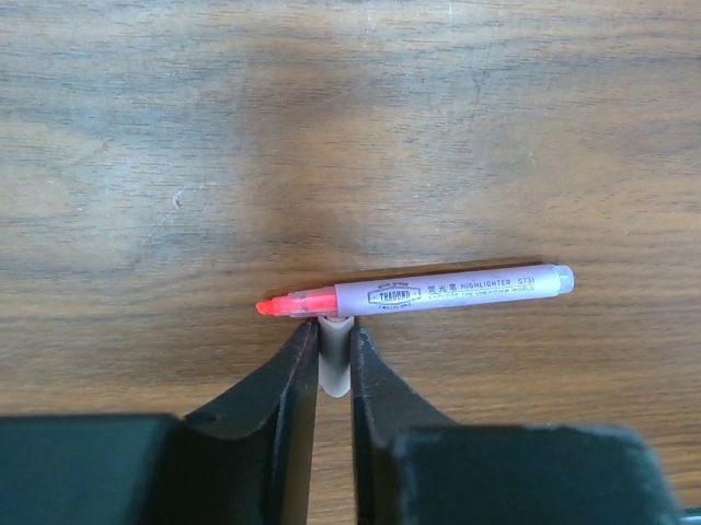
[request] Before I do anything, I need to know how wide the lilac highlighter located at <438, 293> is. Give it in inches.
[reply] 0.4 in
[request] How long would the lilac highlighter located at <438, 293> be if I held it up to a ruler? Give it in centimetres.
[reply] 10.7 cm
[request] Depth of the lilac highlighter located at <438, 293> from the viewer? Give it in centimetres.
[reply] 14.0 cm
